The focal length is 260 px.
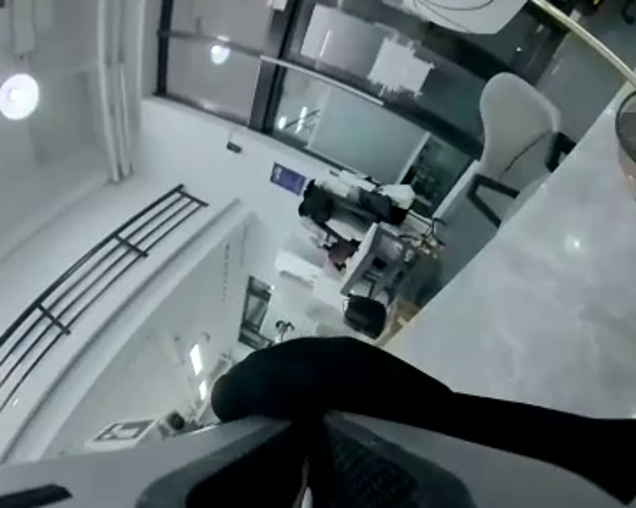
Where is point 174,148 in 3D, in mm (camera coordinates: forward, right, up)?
(3589, -2112, 1609)

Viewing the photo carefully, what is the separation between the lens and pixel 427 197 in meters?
3.21

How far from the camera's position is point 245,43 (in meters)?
2.71

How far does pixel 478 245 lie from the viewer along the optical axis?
192.2 centimetres

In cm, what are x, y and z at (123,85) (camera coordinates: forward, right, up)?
(291.3, -265.2, 241.2)

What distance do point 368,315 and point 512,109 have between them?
1891mm

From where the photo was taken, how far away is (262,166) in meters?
3.32

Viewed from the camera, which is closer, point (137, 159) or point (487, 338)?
point (487, 338)

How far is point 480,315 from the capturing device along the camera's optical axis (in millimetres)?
413

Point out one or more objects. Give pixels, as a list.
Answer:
- dark fabric (457, 408)

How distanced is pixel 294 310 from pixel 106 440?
4.06m

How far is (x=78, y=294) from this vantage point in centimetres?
236.4

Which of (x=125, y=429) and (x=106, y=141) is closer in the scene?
(x=125, y=429)

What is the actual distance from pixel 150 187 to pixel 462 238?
4409mm

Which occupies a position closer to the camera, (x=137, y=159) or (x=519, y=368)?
(x=519, y=368)

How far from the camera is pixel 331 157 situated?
10.788 ft

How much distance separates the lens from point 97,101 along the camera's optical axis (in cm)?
299.0

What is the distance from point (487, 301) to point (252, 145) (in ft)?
10.91
